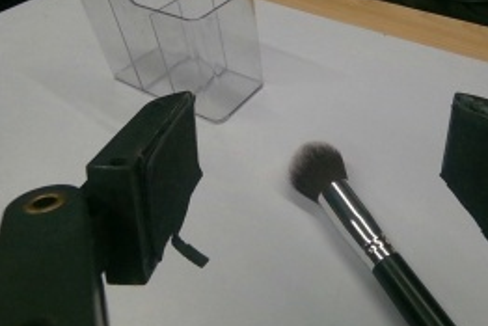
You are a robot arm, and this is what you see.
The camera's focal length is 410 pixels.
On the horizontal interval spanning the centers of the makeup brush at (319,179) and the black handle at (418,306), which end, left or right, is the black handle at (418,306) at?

right

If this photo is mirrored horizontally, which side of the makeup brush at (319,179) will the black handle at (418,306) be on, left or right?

left

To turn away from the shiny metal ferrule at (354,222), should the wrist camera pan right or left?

left

